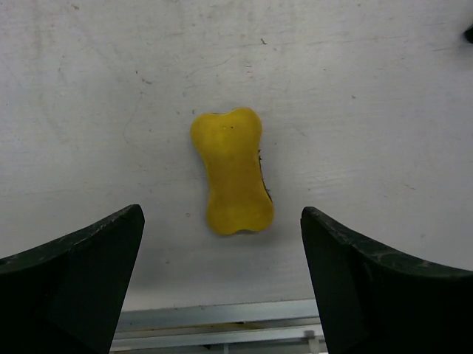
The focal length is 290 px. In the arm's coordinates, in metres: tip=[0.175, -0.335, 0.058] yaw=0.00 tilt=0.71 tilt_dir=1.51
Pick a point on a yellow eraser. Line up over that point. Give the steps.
Yellow eraser: pixel (225, 139)
Spot straight below the gripper: (220, 202)
Gap right in the image: about 0.004 m
Gap up in the image: about 0.037 m
Image right, in the arm's axes = (cos(yaw), sin(yaw)) = (cos(0.00), sin(0.00)) = (1.000, 0.000)
Image up, in the arm's axes = (-sin(yaw), cos(yaw)) = (0.000, 1.000)
Move = gap right * image right + gap up * image up = 0.004 * (1.000, 0.000) + 0.037 * (0.000, 1.000) = (0.004, 0.037) m
New position = tip + move = (0.175, -0.335) + (0.004, 0.037) = (0.179, -0.298) m
Length of the move = sqrt(0.004^2 + 0.037^2) = 0.037 m
Lined up to begin with (within 0.02 m)? 0.037 >= 0.02, so no
